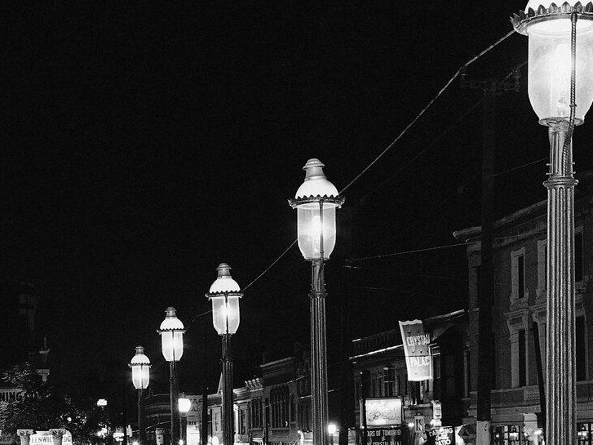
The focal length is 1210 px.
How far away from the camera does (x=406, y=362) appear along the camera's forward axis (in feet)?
168

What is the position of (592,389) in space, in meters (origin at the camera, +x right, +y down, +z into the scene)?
(10.03, 5.66, 40.85)

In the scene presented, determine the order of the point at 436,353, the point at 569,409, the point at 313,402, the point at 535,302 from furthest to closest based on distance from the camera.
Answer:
the point at 436,353
the point at 535,302
the point at 313,402
the point at 569,409

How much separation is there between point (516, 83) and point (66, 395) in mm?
18691

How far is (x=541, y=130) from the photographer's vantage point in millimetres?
47893

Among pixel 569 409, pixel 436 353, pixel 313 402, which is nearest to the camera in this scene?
pixel 569 409

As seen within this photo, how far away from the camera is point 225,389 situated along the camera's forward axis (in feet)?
72.0

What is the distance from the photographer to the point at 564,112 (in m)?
8.03

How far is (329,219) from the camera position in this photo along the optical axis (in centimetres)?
1559

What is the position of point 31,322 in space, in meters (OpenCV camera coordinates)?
(-15.59, 5.85, 71.30)

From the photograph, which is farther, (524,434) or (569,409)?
(524,434)

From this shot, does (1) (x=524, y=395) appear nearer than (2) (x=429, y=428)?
Yes

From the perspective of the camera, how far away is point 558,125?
804 centimetres

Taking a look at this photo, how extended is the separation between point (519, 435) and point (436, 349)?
30.9ft

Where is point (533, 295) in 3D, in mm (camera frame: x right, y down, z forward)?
(8893, 2751, 45190)

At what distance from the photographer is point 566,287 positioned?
25.6 ft

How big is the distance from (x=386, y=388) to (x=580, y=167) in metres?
22.1

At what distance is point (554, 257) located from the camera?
784 cm

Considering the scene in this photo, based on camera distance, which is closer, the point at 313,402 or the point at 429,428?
the point at 313,402

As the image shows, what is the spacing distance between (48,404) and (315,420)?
812 inches

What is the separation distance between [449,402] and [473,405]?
2444mm

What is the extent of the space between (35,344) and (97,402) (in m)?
16.6

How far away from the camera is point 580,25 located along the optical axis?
8164 millimetres
